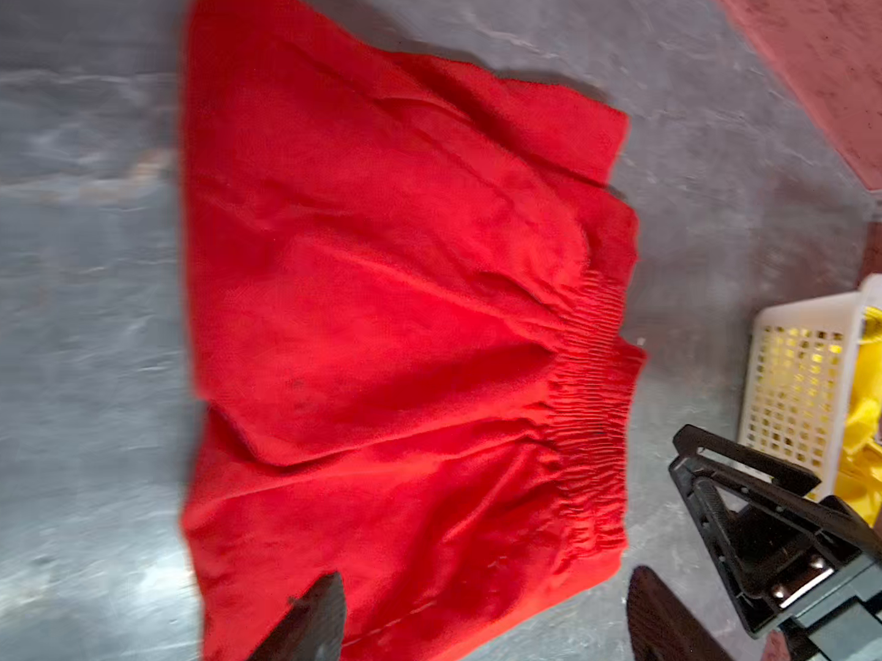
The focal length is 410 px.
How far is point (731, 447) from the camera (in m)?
0.258
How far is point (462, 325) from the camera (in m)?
0.221
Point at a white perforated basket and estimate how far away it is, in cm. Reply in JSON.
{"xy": [806, 335], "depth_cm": 41.1}
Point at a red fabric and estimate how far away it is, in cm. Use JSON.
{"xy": [411, 235], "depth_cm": 20.0}
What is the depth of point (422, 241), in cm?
20.3
